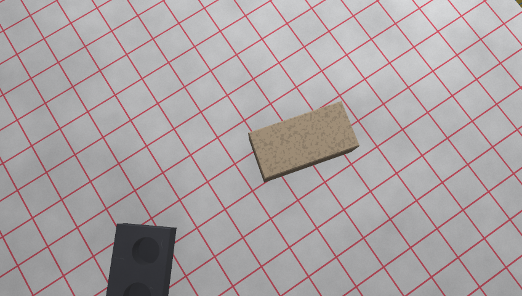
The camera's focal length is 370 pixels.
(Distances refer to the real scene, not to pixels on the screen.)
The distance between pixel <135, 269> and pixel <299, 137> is 15.0 cm.
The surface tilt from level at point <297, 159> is 0°.
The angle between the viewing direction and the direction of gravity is 10°.
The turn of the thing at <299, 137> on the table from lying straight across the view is 19°.
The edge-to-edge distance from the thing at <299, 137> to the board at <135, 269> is 7.6 cm.
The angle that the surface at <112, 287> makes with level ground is 0°.
